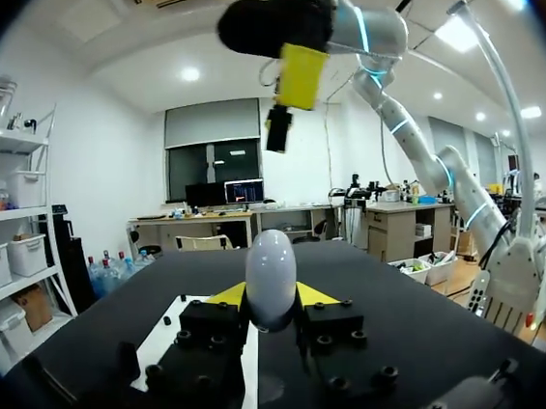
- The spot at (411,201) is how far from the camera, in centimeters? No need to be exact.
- Maybe 211cm.
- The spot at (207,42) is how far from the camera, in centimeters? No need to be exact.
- Maybe 143cm.
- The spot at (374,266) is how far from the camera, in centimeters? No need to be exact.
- Maybe 44cm.
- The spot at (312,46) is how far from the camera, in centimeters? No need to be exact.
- Maybe 10cm.
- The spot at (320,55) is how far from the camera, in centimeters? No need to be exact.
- Maybe 9cm.
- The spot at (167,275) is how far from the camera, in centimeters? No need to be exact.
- Maybe 45cm.
